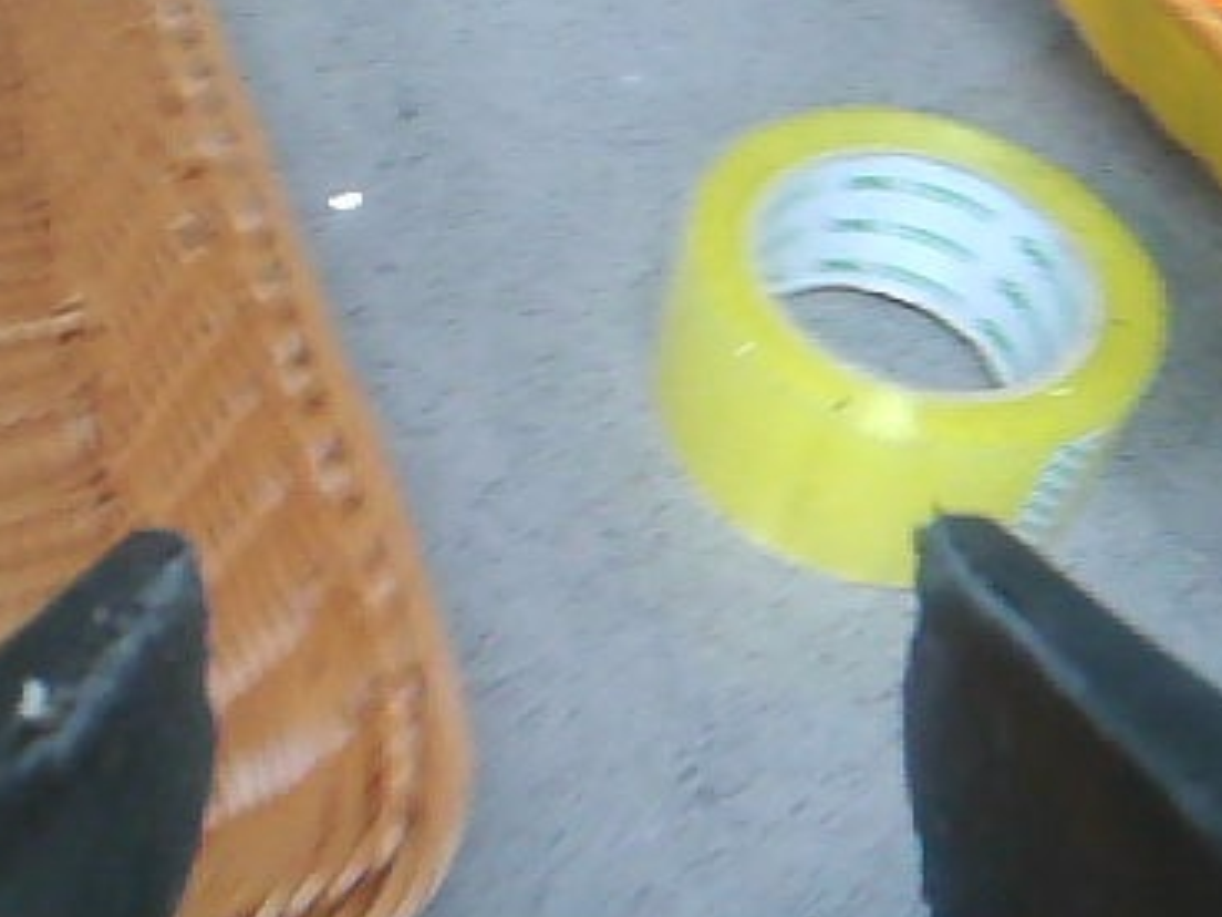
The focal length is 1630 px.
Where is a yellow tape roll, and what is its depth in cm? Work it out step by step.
Position in the image: (825, 456)
Edges: (678, 267), (1113, 430)
Size in the image = sqrt((1113 - 678)^2 + (430 - 267)^2) = 465 px
Real size ≈ 9.9 cm
Depth = focal length * real size / size in the image = 1630 * 9.9 / 465 = 34.7 cm
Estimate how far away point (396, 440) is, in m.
0.373
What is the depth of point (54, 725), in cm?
8.2
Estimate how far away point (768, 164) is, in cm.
39.7
